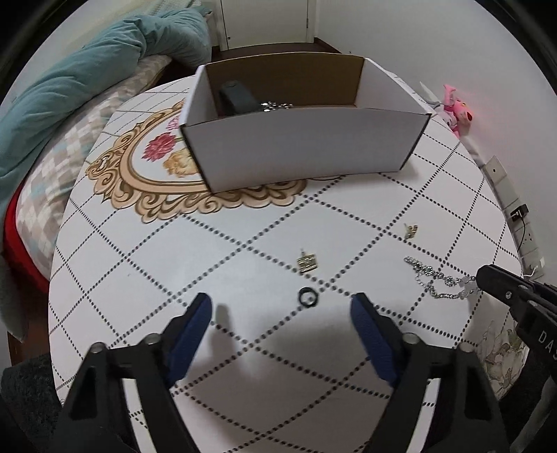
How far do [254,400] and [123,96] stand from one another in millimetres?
590

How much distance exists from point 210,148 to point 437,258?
0.630 ft

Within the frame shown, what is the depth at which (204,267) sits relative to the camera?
5.68 inches

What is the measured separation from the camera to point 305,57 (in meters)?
0.163

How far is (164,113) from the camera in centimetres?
23.4

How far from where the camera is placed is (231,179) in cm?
15.9

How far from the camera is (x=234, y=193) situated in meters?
0.170

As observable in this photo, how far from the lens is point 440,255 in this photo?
144mm

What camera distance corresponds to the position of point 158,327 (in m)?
0.126

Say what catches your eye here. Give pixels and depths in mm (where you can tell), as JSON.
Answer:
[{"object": "teal duvet", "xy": [87, 80]}, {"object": "checked pillow", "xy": [59, 167]}, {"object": "gold earring", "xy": [307, 262], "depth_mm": 145}]

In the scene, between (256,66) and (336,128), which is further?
(256,66)

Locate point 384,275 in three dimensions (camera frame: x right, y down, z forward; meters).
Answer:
(0.075, 0.027, 0.140)

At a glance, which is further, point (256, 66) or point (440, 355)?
point (256, 66)

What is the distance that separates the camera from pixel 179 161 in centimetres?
18.8

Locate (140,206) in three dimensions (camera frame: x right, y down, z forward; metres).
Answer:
(-0.132, -0.029, 0.168)

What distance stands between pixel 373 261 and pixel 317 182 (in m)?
0.078

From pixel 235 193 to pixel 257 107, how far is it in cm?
7.3

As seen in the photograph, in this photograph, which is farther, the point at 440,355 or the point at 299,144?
the point at 299,144
